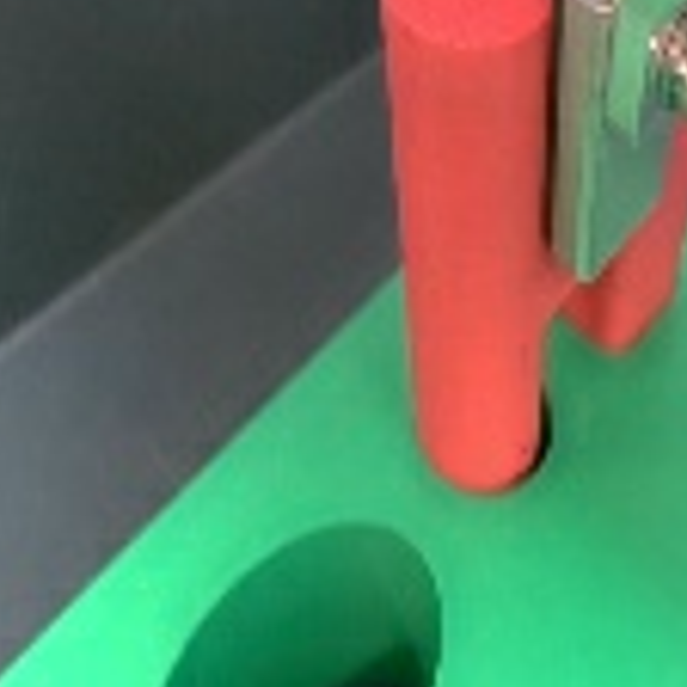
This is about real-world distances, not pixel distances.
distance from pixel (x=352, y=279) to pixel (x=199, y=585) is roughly 113 mm
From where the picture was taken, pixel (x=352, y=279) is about 273 mm away.
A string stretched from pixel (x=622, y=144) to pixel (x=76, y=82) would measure 177 mm.
